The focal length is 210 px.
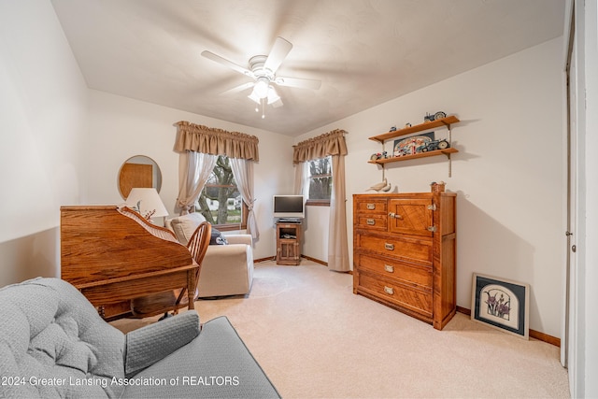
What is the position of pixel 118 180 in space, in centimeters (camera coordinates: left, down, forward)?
(238, -25, 280)

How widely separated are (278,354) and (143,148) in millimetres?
3067

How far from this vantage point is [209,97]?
9.16ft

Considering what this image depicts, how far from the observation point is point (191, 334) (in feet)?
3.68

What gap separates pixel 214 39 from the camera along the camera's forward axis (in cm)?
178

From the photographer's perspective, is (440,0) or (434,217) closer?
(440,0)

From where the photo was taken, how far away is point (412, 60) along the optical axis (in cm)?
205

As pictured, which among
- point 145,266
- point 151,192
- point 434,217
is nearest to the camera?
point 145,266

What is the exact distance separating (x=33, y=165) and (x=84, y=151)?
1485mm

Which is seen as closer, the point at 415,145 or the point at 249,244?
the point at 415,145

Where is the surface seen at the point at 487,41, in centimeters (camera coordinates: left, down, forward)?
(-160, -134, 181)

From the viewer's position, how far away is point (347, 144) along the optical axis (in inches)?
137

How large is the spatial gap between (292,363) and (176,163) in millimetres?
3015

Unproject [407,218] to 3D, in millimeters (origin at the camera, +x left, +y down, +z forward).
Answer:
(-1132, 194, 2213)

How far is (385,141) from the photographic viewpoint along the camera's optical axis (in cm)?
295

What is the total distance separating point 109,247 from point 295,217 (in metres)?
3.02

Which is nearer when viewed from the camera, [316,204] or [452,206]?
[452,206]

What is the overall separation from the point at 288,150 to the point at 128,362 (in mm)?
3980

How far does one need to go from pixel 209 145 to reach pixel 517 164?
3786 millimetres

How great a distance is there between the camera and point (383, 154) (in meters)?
2.89

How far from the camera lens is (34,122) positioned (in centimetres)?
134

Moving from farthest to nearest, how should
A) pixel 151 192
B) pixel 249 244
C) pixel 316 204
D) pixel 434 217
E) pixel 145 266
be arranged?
1. pixel 316 204
2. pixel 249 244
3. pixel 151 192
4. pixel 434 217
5. pixel 145 266

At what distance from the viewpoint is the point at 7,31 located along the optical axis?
3.51 feet
